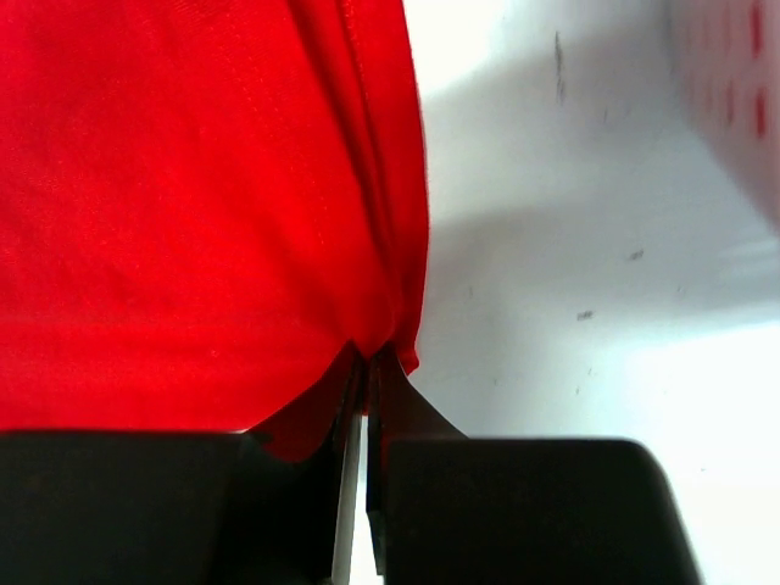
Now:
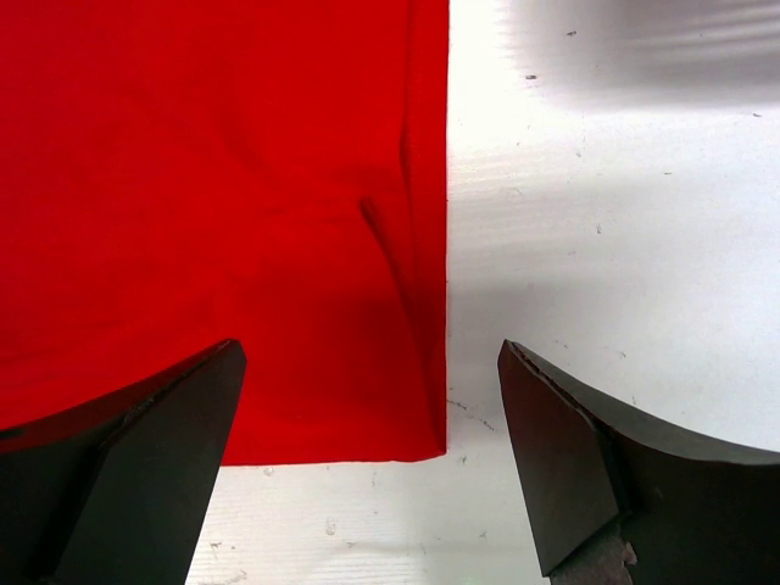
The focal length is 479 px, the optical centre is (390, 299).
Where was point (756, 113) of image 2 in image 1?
out of view
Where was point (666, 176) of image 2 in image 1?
out of view
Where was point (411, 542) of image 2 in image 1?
out of view
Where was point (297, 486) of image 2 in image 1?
out of view
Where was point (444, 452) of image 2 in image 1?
out of view
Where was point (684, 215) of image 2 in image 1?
out of view
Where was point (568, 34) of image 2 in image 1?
[632, 258]
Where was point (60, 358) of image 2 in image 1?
out of view
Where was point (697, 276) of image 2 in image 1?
out of view
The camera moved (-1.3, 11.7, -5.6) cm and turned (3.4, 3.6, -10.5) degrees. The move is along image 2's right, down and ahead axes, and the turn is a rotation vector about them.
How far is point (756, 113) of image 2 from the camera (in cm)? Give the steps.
Match in image 1: out of view, so can't triangulate
Depth by eye ~ 19.8 cm
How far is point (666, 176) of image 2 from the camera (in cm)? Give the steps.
Match in image 1: out of view, so can't triangulate
Depth by eye ~ 20.9 cm
